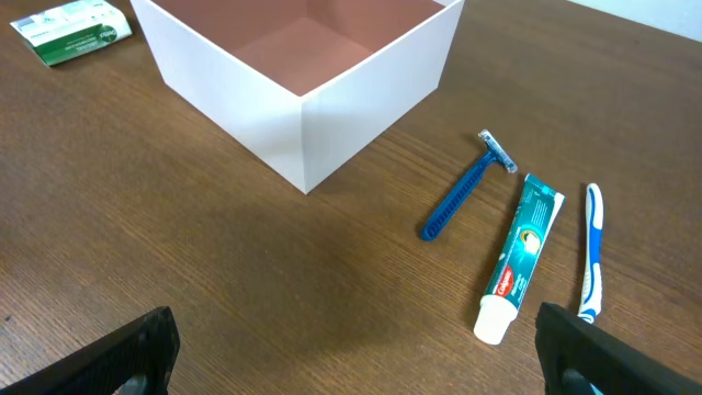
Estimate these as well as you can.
(1) How far do I shift left or right to line up with the razor at (496, 155)? (in centimetres)
Solution: right: 12.6
(2) In the direction the gripper is pointing, how far off is the razor at (496, 155)? (in centimetres) Leave out the unit.
Solution: 22.2
